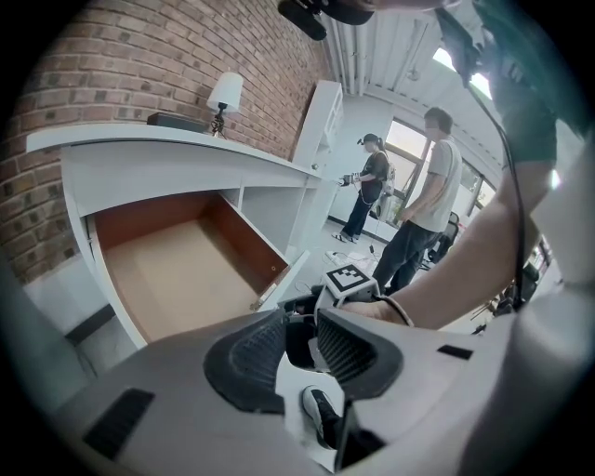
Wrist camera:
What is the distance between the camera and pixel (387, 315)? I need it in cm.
14.5 cm or so.
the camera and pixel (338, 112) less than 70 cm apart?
no
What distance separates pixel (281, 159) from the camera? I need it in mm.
311 mm from the camera.
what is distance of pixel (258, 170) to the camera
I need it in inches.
Pixel (258, 170) sits about 13.8 in away.
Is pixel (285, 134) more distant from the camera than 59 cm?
yes
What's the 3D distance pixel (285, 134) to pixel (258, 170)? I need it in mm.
About 1297 mm.
